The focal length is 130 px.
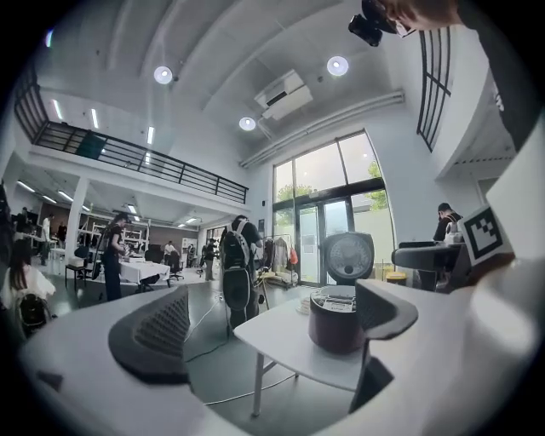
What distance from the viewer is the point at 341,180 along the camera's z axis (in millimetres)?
3322

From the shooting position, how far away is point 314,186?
12.662 ft

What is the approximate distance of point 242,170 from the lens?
5450mm

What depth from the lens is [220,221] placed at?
6136mm

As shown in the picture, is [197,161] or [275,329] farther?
[197,161]

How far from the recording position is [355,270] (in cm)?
58.1

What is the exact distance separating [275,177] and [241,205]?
1774mm

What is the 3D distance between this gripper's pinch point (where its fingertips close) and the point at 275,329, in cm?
61.5

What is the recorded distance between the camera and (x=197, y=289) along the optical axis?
318.2cm

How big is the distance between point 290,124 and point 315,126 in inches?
49.43

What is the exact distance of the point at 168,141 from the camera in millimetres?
3054

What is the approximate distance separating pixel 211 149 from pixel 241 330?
550.7 centimetres

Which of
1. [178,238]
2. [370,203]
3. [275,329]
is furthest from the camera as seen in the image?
[178,238]

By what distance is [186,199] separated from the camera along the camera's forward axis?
332.9 centimetres

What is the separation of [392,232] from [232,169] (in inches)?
226.66

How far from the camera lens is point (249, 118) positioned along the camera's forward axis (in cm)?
340.0

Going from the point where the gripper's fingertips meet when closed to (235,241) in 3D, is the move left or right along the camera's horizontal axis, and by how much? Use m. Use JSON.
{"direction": "left", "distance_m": 0.464}

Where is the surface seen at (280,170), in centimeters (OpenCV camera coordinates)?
(20.9, -203.6, 494.9)

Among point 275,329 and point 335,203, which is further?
point 335,203

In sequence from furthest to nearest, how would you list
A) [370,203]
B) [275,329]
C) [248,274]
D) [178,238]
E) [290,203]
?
[178,238] → [290,203] → [370,203] → [248,274] → [275,329]

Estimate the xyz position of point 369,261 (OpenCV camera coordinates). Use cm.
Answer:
(46.8, 20.3, 54.4)

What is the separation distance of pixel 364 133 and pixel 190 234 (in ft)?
30.385

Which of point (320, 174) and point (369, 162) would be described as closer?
point (369, 162)

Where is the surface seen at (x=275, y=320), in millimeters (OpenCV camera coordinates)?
(0, 534, 591)

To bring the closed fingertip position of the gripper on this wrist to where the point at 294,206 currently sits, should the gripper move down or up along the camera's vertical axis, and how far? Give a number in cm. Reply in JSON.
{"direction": "up", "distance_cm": 54.3}

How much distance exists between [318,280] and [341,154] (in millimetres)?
3757

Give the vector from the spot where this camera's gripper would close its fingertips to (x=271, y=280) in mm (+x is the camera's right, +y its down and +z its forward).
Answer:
(-143, 1876, 3852)
